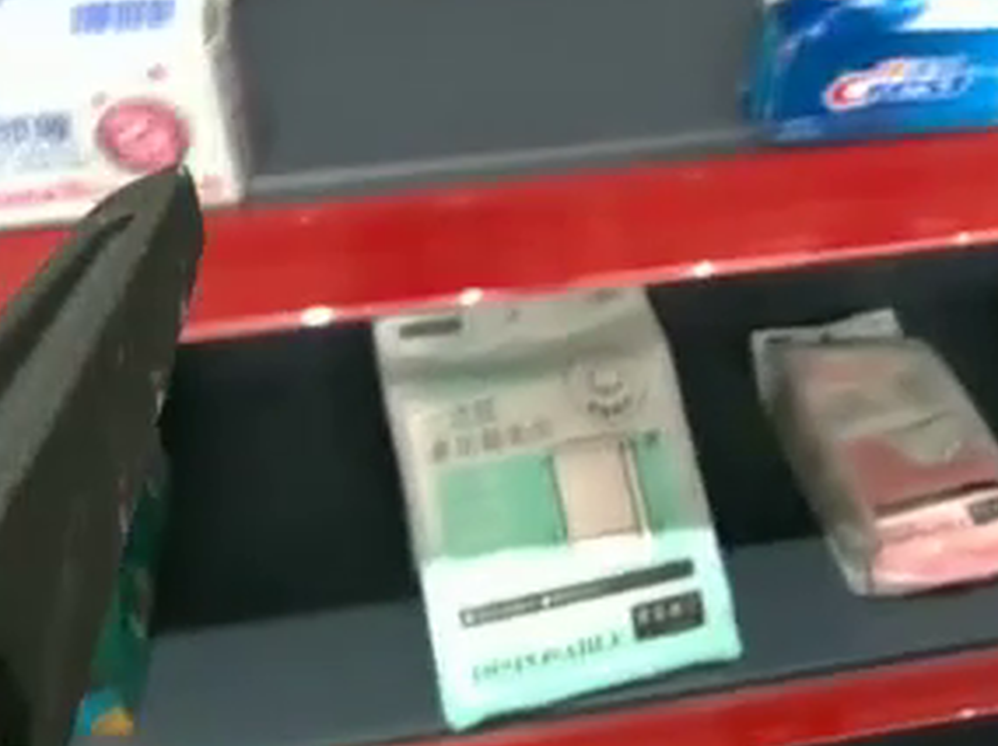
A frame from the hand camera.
> Teleop here, how wide is the pink packet so I can set the jaws?
about 4.9 inches
> How far away from the viewer does the pink packet sit?
about 28.5 inches
